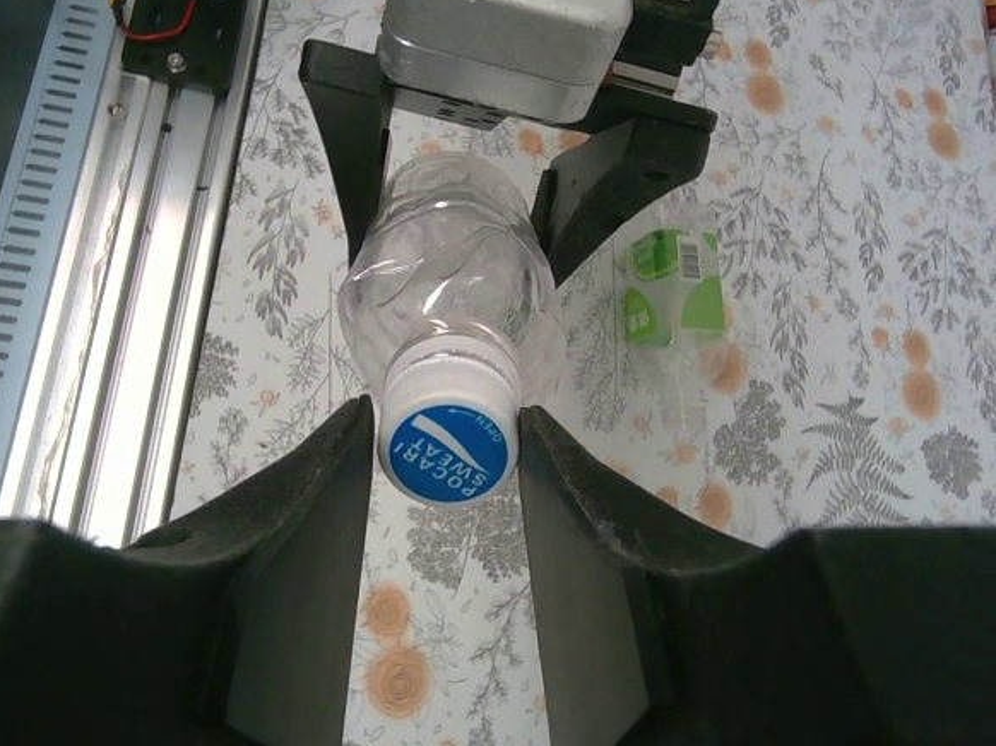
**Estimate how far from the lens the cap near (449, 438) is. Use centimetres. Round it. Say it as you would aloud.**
Thirteen centimetres

